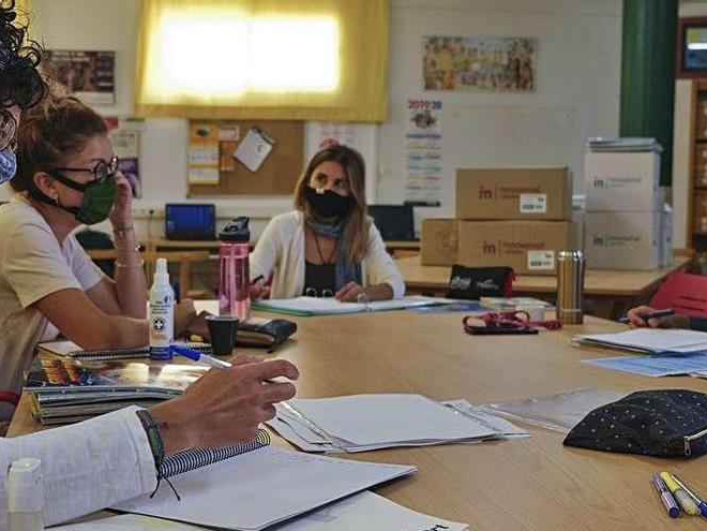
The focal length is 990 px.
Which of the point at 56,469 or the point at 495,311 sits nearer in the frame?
the point at 56,469

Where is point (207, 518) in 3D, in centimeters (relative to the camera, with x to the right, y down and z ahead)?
(-16, 27, 106)

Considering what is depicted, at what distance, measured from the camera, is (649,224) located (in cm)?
471

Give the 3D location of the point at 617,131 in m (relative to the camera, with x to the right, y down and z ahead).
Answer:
(1.92, -0.98, 7.28)

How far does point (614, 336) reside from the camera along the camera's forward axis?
2.35 metres

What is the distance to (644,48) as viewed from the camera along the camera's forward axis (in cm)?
587

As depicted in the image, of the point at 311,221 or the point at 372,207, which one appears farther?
the point at 372,207

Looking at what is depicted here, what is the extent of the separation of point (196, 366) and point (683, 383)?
0.92m

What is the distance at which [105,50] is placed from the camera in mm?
6758

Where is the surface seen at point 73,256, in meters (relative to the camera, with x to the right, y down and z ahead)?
(-0.73, -0.02, 2.58)

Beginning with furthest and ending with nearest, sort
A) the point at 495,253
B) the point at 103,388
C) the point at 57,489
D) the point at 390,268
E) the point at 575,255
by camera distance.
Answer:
the point at 495,253 > the point at 390,268 > the point at 575,255 > the point at 103,388 > the point at 57,489

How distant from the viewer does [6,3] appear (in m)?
1.30

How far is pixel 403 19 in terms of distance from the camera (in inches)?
278

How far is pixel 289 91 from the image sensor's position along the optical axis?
22.6 ft

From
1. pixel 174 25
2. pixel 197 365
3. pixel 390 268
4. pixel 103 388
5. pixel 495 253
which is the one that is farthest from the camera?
pixel 174 25

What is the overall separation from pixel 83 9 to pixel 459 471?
6113 millimetres

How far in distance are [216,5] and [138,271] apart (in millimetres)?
4560

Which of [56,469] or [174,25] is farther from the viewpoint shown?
[174,25]

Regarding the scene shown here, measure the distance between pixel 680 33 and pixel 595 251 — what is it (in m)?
3.49

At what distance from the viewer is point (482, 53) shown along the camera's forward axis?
712 cm

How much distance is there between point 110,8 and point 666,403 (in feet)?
19.8

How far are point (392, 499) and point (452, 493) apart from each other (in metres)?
0.08

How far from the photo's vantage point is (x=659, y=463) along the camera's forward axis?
1329 mm
